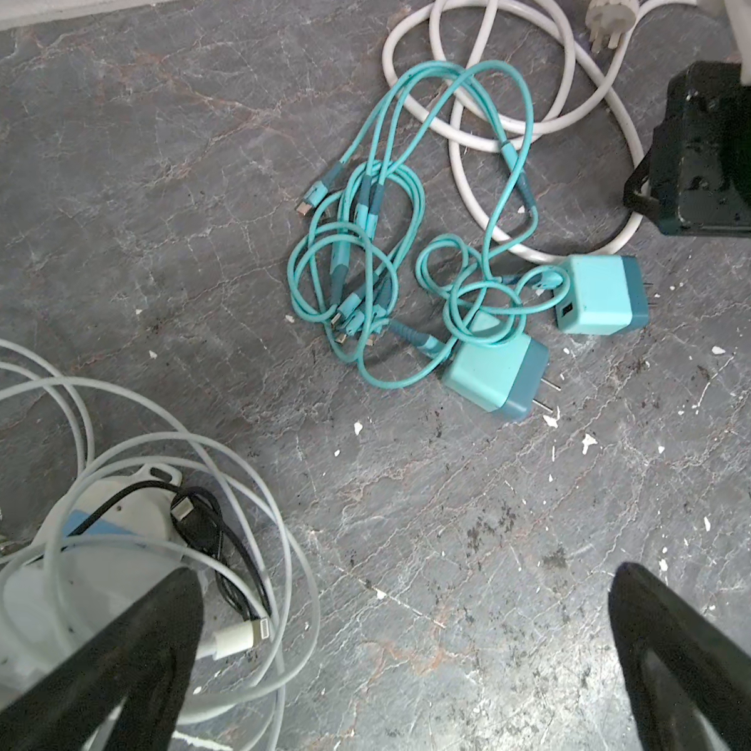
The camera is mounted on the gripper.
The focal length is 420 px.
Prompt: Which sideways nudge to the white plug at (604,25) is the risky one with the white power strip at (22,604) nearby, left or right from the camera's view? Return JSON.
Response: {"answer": "left"}

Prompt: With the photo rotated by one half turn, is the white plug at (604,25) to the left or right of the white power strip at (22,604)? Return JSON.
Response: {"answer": "left"}

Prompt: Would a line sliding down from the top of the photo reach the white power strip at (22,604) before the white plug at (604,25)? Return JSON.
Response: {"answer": "no"}

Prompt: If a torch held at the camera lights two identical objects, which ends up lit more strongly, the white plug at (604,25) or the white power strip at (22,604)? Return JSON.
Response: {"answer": "the white power strip"}

